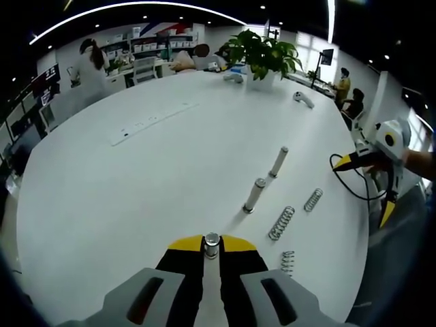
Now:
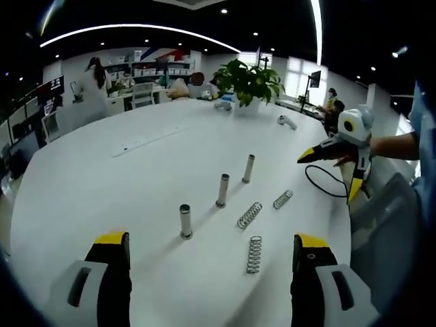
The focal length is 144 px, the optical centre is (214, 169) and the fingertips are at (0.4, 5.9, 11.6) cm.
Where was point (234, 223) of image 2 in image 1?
[264, 233]
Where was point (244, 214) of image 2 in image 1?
[276, 224]
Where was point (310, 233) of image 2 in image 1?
[342, 245]
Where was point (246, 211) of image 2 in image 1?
[278, 219]
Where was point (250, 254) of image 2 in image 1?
[282, 271]
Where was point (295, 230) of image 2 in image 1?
[328, 241]
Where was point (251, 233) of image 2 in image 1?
[282, 244]
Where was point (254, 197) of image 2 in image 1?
[284, 198]
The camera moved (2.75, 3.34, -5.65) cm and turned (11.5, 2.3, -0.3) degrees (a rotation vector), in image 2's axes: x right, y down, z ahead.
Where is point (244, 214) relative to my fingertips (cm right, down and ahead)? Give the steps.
Match in image 1: (276, 224)
Lens distortion: too large to triangulate
Depth ≈ 20.2 cm
Right of the camera ≈ 4.5 cm
Down from the camera ≈ 6.7 cm
Offset = (right, down, depth) - fingertips = (4.5, 6.7, 20.2) - (0.4, 5.9, 11.6) = (4.1, 0.8, 8.6) cm
Between the fingers? no
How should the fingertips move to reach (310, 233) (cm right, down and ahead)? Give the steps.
Match in image 1: (342, 245)
Lens distortion: too large to triangulate
Depth ≈ 18.2 cm
Right of the camera ≈ 16.1 cm
Down from the camera ≈ 10.6 cm
Offset = (right, down, depth) - fingertips = (16.1, 10.6, 18.2) - (0.4, 5.9, 11.6) = (15.7, 4.7, 6.6) cm
Between the fingers? no
